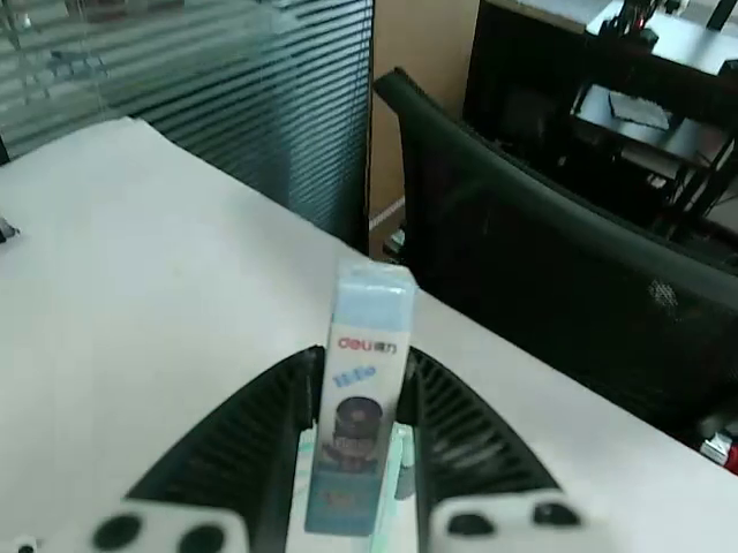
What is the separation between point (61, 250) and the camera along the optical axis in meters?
0.582

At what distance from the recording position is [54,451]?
430mm

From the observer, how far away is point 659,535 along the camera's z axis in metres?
0.458

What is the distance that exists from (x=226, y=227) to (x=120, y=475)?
0.318 m

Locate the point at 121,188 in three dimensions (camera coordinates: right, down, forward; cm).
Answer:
(-33.1, -11.4, 66.9)

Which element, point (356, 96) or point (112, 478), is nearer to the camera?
point (112, 478)

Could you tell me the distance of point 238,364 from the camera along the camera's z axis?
0.514m

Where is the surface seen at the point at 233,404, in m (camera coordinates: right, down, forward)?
(-0.030, 0.026, 0.105)

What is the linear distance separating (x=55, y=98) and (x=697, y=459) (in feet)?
2.971

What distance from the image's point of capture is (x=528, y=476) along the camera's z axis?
0.089 meters

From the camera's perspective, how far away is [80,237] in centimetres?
59.9

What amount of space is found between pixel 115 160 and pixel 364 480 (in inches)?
27.82

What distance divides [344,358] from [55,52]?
0.789 metres

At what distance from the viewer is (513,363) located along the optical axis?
1.863 feet

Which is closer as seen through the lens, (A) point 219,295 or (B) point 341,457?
(B) point 341,457

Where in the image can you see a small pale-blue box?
(367,327)

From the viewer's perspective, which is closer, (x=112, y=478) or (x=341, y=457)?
(x=341, y=457)

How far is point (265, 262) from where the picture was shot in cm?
61.8
